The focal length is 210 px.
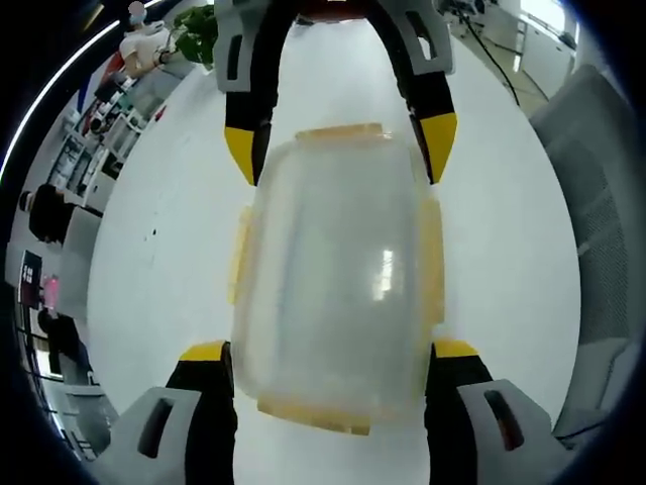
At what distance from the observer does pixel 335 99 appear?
247 millimetres

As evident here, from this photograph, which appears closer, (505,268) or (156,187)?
(505,268)

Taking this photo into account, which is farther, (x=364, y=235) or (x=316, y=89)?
(x=316, y=89)

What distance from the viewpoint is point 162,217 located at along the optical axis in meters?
0.275

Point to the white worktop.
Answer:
(162,263)

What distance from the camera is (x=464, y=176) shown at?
0.561 feet

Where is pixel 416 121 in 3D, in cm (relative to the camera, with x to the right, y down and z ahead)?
(4.6, -6.3, 9.2)

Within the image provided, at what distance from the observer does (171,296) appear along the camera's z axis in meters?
0.220

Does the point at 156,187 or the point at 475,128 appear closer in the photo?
the point at 475,128

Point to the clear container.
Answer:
(338,274)

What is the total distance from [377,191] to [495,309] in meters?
0.140

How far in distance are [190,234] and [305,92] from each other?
10.52 inches

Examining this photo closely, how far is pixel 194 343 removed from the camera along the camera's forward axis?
192mm

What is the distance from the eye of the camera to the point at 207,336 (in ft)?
0.622

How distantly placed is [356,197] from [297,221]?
5.1 cm

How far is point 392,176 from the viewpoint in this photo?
0.159 meters

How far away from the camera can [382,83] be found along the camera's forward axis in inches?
9.43

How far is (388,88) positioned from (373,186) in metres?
0.192

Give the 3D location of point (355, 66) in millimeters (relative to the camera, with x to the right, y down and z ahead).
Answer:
(46, -302, 270)
